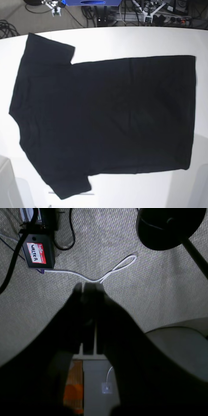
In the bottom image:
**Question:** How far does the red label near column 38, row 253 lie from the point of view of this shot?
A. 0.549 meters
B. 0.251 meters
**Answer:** A

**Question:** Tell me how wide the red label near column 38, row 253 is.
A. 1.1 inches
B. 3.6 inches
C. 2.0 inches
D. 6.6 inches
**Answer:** C

